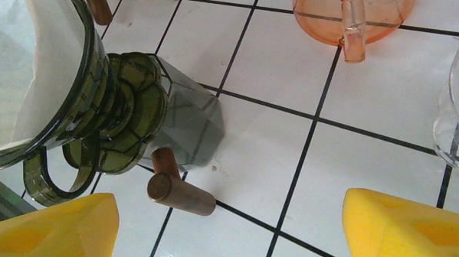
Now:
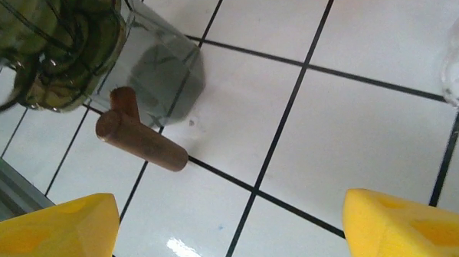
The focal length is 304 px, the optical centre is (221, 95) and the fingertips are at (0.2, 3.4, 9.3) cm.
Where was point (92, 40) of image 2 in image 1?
[137, 109]
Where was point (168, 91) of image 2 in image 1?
[191, 139]
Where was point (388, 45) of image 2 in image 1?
[387, 104]
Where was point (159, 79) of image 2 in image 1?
[183, 130]
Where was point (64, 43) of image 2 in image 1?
[115, 114]
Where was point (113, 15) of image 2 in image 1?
[156, 87]
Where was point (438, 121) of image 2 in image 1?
[431, 171]
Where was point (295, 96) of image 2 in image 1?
[308, 146]
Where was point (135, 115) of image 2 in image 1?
[177, 174]
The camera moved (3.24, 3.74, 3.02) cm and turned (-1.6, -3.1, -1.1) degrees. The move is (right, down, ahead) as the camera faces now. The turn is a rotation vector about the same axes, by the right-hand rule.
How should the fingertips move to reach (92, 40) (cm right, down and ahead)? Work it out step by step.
Same point in image 1: (137, 109)
Lens distortion: small
Corrected for the turn = (137, 109) rotated by (1.6, 3.1, 1.1) degrees = (154, 99)
Shift in x = 154 - 92 = 62 px
Pixels from centre = 154 - 221 = -67 px
Depth = (focal length × move right - pixels from centre × move ahead) / shift = (304 × 3.24 - (-67) × 3.02) / 62 = (984.96 - (-202.34)) / 62 = 1187.3 / 62 = 19.1 cm
Right of the camera ≈ -8.3 cm
Down from the camera ≈ -3.5 cm
Offset = (right, down, depth) - fingertips = (-8.3, -3.5, 19.1) - (0.2, 3.4, 9.3) = (-8.5, -6.9, 9.8) cm
Is that point where the fingertips would close? no
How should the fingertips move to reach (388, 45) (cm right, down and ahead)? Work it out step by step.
Same point in image 1: (387, 104)
Lens distortion: small
Corrected for the turn = (387, 104) rotated by (1.6, 3.1, 1.1) degrees = (409, 99)
Shift in y = 99 - 45 = 54 px
Pixels from centre = 99 - 95 = 4 px
Depth = (focal length × move down - pixels from centre × move ahead) / shift = (304 × 3.74 - 4 × 3.02) / 54 = (1136.96 - 12.08) / 54 = 1124.88 / 54 = 20.8 cm
Right of the camera = (x - centre x) × depth / focal length = (388 - 221) × 20.8 / 304 = 11.4 cm
Down from the camera = (y - centre y) × depth / focal length = (45 - 95) × 20.8 / 304 = -3.4 cm
Offset = (right, down, depth) - fingertips = (11.4, -3.4, 20.8) - (0.2, 3.4, 9.3) = (11.2, -6.8, 11.5) cm
Is that point where the fingertips would close? no
